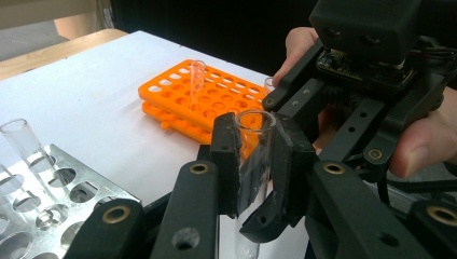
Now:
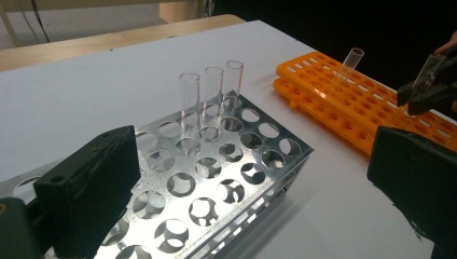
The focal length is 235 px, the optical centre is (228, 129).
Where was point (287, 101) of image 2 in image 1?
[159, 124]
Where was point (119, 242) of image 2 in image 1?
out of view
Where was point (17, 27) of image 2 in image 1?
out of view
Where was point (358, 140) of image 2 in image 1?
hidden
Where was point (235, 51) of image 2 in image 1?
[106, 74]
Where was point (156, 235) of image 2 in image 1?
out of view
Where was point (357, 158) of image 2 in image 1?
hidden
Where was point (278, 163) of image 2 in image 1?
hidden
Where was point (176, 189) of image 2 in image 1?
out of view
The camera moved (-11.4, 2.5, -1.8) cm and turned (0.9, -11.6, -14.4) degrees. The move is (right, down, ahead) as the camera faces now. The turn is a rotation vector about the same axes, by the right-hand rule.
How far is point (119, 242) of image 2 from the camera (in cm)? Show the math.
Match in image 1: out of view, so can't triangulate
Estimated depth ≈ 12.4 cm
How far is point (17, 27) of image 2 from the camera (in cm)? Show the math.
Match in image 1: out of view, so can't triangulate
Estimated depth ≈ 118.8 cm
